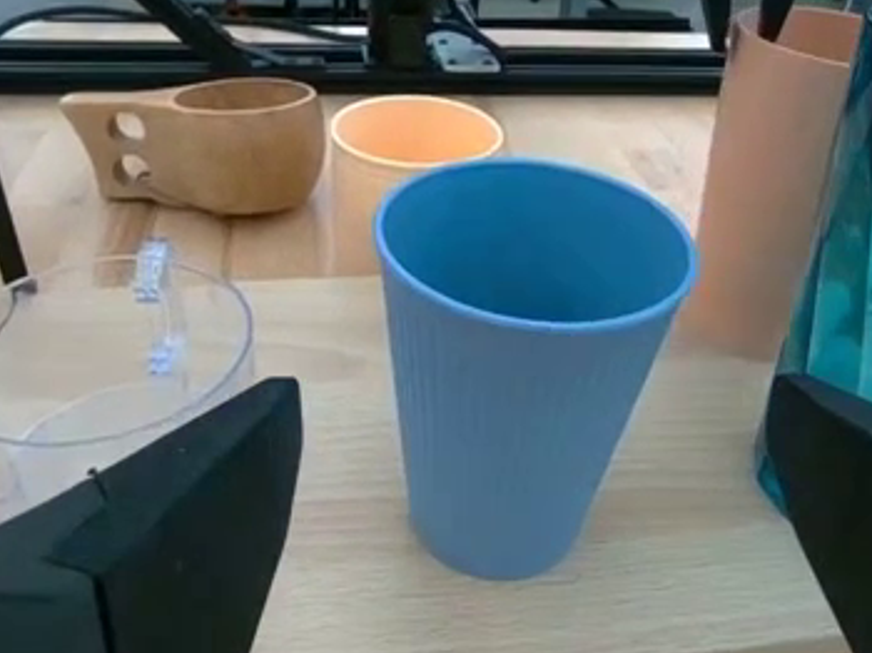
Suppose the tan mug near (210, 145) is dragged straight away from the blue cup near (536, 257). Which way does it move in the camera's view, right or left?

left

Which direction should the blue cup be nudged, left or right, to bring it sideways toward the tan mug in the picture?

left

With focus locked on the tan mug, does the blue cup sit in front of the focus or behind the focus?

in front of the focus

